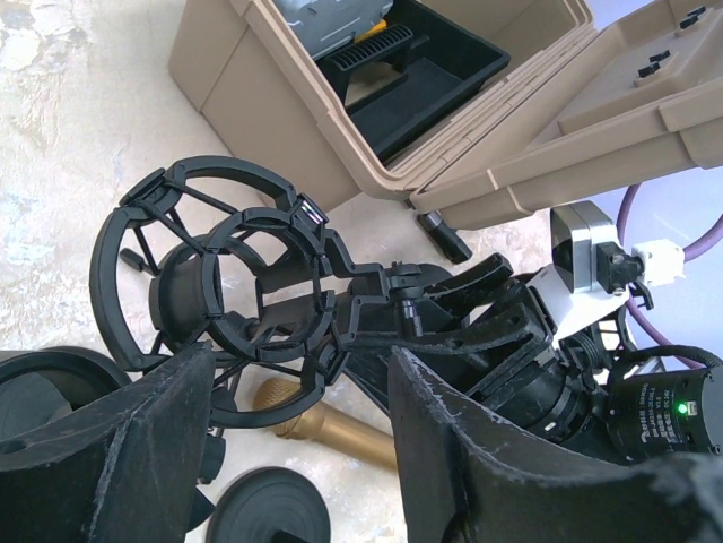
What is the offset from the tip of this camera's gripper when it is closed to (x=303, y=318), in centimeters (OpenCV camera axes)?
(-0.4, -0.8, 3.5)

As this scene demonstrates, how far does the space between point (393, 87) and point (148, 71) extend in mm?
255

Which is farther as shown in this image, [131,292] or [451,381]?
[131,292]

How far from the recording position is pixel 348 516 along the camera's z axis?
0.45m

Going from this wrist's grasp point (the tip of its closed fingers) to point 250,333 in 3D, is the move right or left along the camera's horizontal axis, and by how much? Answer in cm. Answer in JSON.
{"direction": "left", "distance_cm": 2.1}

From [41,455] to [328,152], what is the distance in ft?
1.05

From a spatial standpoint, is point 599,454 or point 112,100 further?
point 112,100

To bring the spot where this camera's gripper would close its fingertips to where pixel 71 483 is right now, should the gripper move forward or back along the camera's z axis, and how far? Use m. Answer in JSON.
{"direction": "back", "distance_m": 0.087}

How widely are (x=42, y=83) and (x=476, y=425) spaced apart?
453 mm

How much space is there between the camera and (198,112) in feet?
1.51

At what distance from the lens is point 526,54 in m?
0.64

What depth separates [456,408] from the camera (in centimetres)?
9.7

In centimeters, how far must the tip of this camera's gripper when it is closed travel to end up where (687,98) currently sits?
18.8

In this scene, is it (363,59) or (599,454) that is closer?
(599,454)

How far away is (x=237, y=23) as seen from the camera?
346 mm

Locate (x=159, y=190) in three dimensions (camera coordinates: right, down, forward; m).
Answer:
(-0.069, -0.028, 0.161)

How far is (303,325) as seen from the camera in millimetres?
180

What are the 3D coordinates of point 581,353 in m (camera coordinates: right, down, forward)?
(0.130, 0.049, 0.296)

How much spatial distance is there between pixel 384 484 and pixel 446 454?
44.0 centimetres

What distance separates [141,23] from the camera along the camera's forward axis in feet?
1.48

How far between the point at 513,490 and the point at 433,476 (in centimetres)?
3.8

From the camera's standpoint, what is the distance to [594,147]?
0.796 feet

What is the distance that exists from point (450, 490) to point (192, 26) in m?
0.41

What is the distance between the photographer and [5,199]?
0.35 metres

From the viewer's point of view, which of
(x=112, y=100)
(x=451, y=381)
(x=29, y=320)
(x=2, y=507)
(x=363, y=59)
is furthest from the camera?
(x=363, y=59)

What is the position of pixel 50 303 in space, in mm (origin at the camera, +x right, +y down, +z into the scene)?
(-237, 24, 351)

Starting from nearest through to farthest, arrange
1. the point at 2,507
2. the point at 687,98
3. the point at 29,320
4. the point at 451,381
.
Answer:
the point at 2,507 < the point at 687,98 < the point at 451,381 < the point at 29,320
